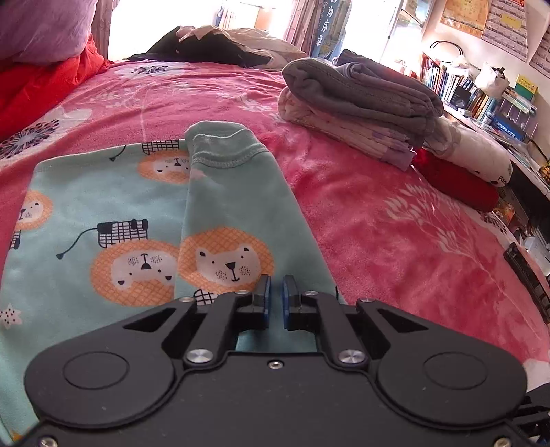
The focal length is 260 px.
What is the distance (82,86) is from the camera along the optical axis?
15.14 inches

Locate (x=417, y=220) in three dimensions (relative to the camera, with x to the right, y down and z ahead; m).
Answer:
(0.174, -0.001, 0.282)

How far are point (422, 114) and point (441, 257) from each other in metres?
0.227

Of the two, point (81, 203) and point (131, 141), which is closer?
point (81, 203)

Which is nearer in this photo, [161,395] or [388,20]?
[161,395]

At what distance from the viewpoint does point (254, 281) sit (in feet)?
0.509

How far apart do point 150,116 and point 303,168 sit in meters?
0.231

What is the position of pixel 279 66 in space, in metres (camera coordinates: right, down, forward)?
(0.014, -0.576, 0.831)

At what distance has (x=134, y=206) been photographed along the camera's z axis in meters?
0.177

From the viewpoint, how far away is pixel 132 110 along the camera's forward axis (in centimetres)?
30.7

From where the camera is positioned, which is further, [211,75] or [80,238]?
[211,75]

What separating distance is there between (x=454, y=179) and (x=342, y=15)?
186.8 centimetres

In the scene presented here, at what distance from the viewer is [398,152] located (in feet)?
1.200

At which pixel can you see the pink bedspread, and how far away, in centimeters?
[395,240], 24.5 centimeters

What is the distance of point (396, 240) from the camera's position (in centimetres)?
24.5

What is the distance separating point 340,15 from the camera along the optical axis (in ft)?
4.779

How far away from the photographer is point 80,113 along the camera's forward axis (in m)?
0.293

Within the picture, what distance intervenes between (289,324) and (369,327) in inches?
1.34
